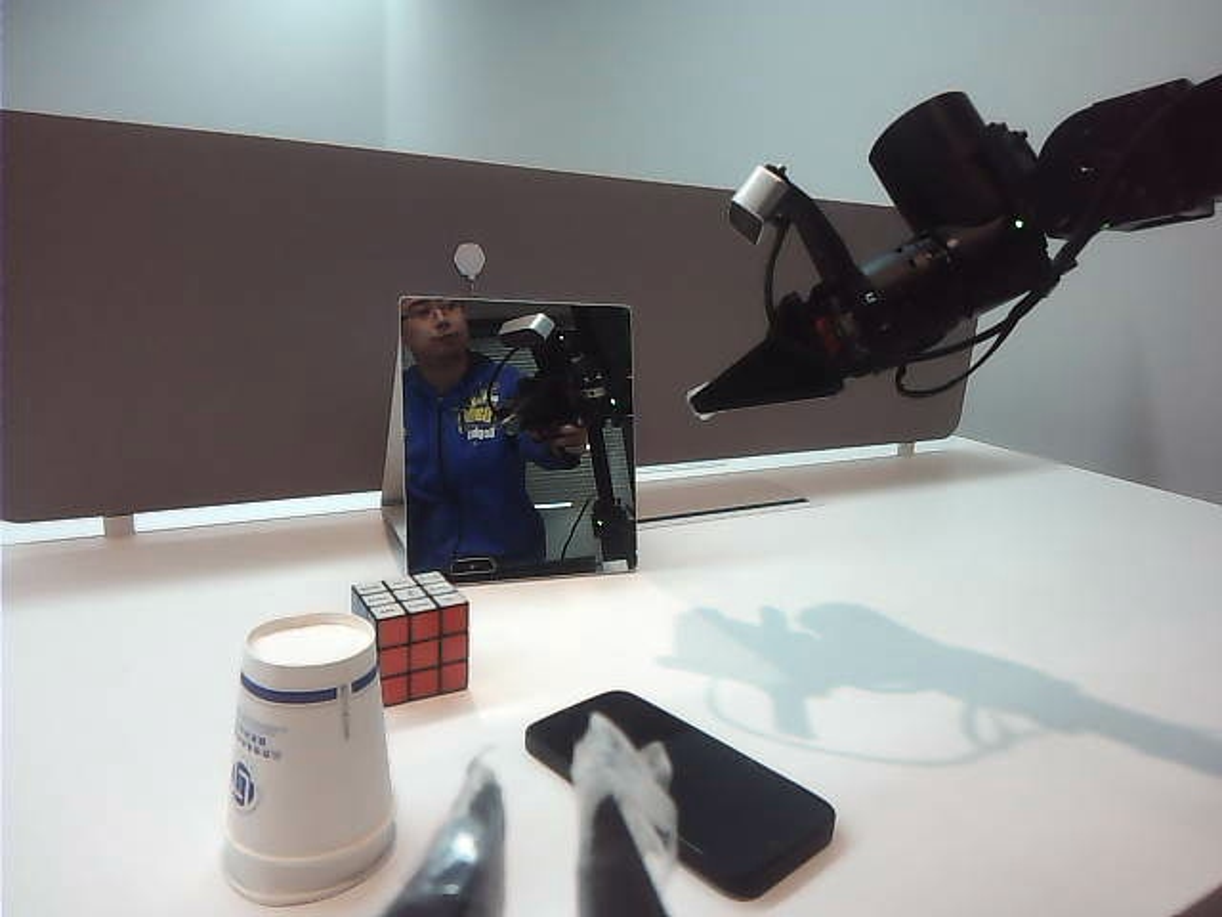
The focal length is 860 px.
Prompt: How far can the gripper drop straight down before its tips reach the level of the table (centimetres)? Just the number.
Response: 21.7

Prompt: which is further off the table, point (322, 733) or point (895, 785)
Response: point (322, 733)

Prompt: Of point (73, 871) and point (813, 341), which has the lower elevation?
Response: point (73, 871)

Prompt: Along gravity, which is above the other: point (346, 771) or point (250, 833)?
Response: point (346, 771)

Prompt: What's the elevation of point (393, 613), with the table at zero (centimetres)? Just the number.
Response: 5.7

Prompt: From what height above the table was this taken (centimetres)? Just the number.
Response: 27.8

